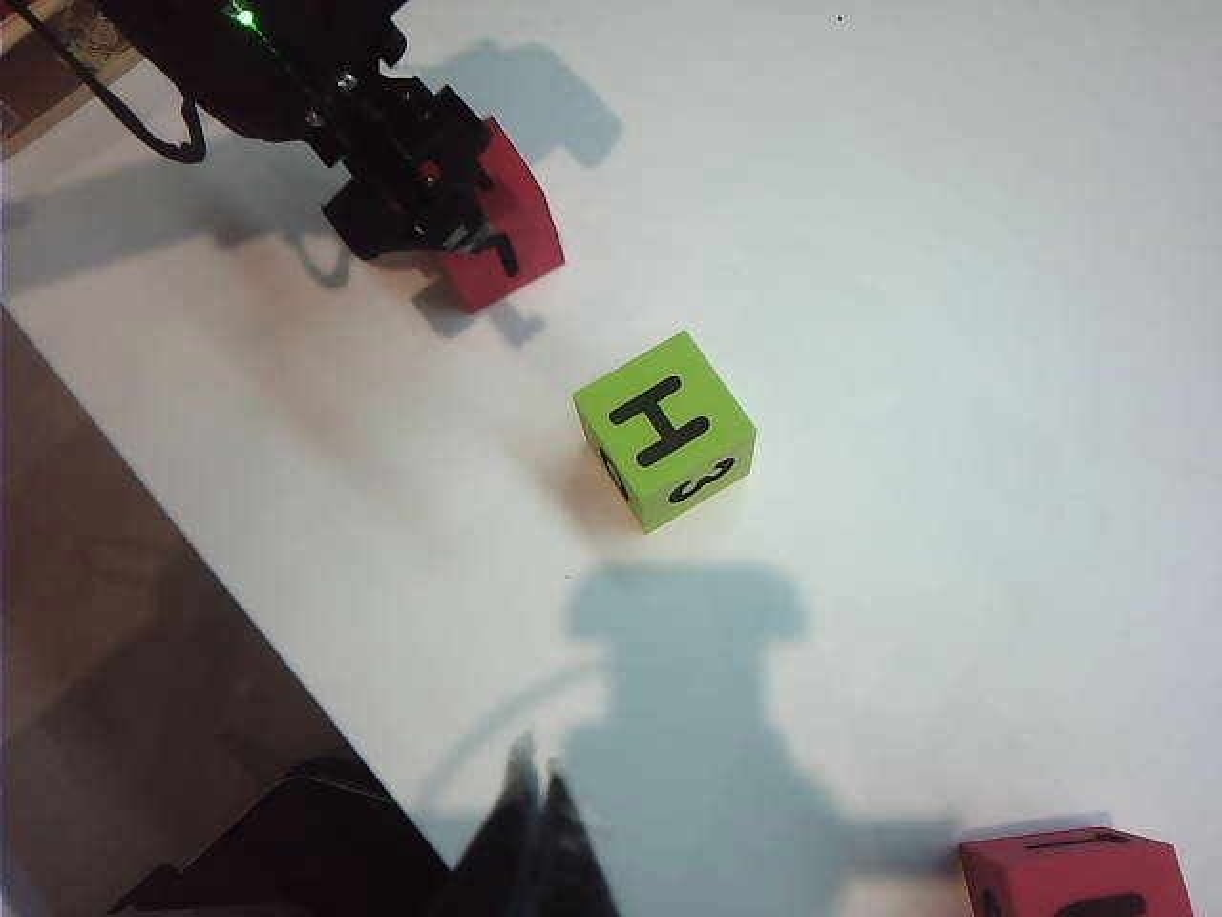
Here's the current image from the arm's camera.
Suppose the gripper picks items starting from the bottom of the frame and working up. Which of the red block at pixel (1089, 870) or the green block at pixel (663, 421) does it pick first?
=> The red block.
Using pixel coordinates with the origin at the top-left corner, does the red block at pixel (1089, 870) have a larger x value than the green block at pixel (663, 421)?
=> Yes.
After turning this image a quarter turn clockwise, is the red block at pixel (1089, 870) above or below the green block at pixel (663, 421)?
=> Below.
